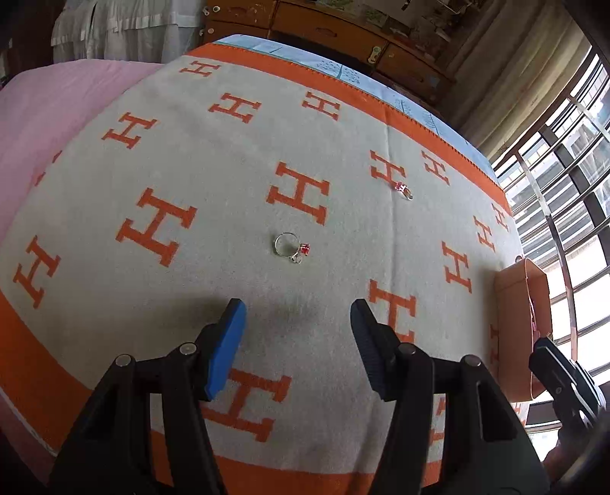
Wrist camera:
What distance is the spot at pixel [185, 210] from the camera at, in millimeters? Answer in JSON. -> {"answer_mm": 144}
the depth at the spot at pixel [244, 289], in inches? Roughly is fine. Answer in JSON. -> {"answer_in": 5}
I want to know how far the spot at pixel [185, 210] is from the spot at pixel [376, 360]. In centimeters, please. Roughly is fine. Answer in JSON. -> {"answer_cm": 14}
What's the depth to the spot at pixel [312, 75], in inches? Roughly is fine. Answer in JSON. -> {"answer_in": 12}
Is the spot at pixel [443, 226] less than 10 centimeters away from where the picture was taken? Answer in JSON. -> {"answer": false}
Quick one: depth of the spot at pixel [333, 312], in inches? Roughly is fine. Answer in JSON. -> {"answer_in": 6}
